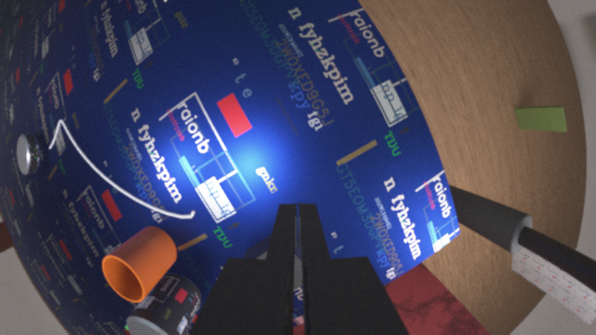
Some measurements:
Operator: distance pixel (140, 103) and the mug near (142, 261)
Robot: roughly 197 mm
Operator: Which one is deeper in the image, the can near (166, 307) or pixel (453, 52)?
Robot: I'd go with pixel (453, 52).
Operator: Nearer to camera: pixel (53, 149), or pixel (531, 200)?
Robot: Pixel (53, 149) is in front.
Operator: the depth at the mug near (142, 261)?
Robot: Approximately 191 mm.
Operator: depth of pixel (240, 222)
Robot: 260 mm from the camera.
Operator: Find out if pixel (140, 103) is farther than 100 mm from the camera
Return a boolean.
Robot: true
